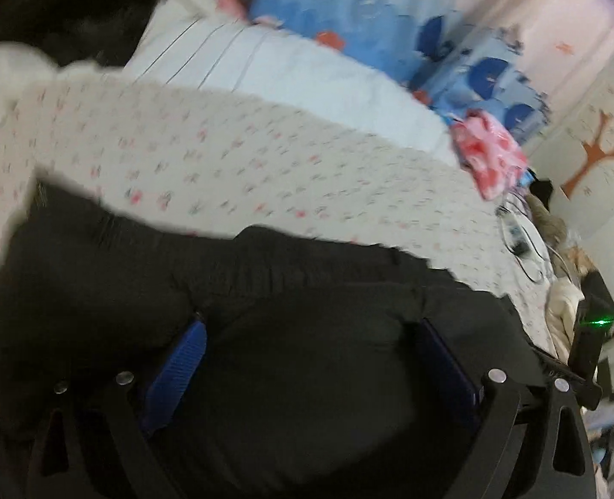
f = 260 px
[request] Report the depth value at the surface at x=288, y=222.
[reply] Around 10.1 in.
[request] How far does the camera sit from the surface at x=184, y=53?
[reply] Its depth is about 13.6 in.
[request] The surface at x=250, y=98 is how far from the camera?
[reply] 14.6 in or so.
[request] Can you tell me which is farther away, the surface at x=400, y=160 or the surface at x=154, y=193?
[reply] Farther: the surface at x=400, y=160
[request] Along the viewing direction, how far away is the surface at x=140, y=208?
[reply] Roughly 7.4 in.
